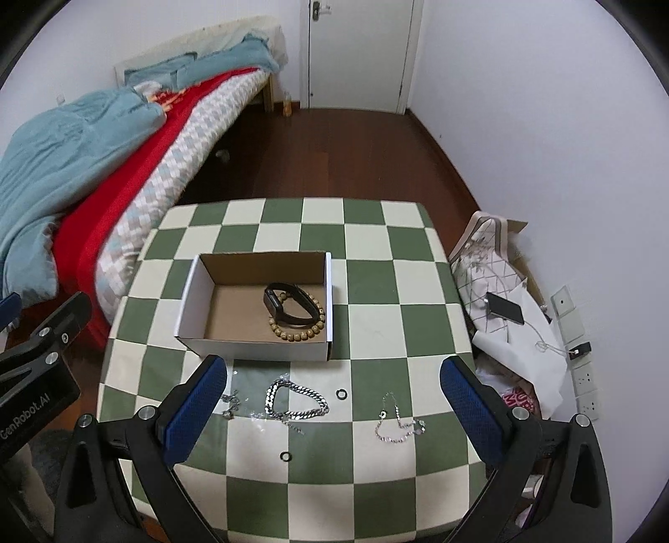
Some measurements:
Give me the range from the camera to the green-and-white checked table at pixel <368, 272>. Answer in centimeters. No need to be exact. 40 centimeters
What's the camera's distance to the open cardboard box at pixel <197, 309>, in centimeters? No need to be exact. 30 centimeters
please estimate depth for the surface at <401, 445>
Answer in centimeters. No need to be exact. 26 centimeters
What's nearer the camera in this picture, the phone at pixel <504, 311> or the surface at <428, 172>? the phone at pixel <504, 311>
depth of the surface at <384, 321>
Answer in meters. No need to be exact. 0.35 meters
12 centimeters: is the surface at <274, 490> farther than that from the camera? yes
